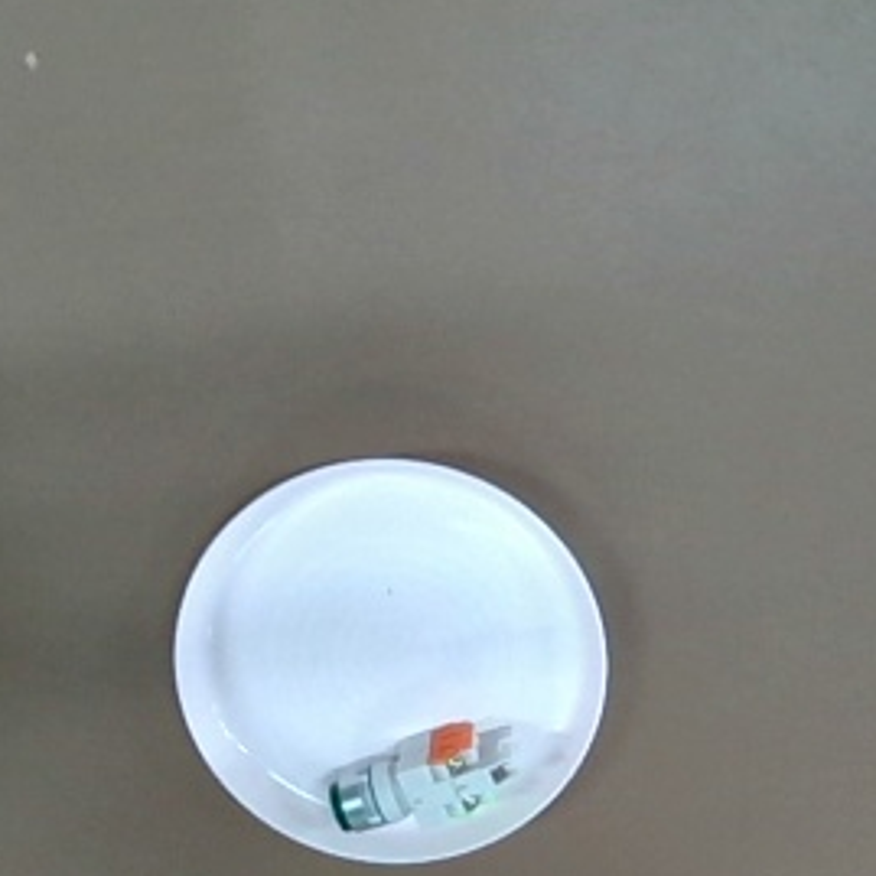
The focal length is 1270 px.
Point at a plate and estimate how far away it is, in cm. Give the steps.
Position in the image: (389, 600)
Endpoints: (174, 661), (607, 661)
Apparent size = 607 - 174 = 433 px
True size ≈ 18.7 cm
Distance from the camera = focal length × true size / apparent size = 1270 × 18.7 / 433 = 54.8 cm
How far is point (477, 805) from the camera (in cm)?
54.7
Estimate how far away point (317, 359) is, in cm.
52.0
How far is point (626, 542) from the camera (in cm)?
54.7
